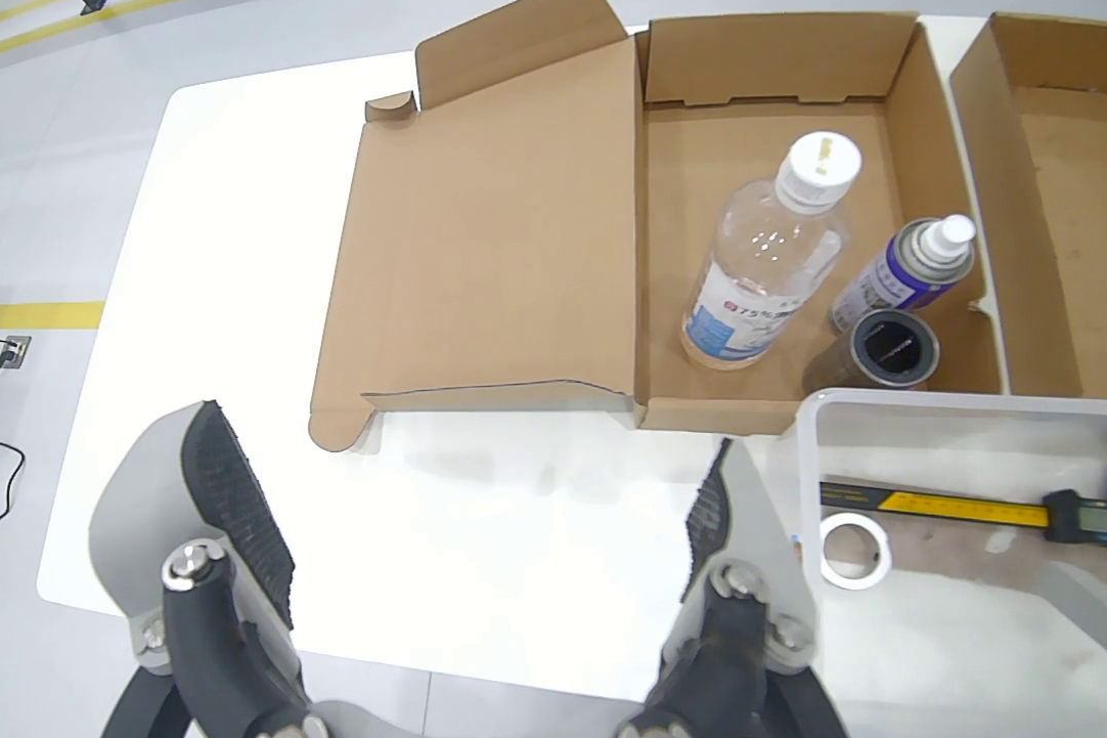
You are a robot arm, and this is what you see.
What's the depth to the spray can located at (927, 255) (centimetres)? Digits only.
26.5
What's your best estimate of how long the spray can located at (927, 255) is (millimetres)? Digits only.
108
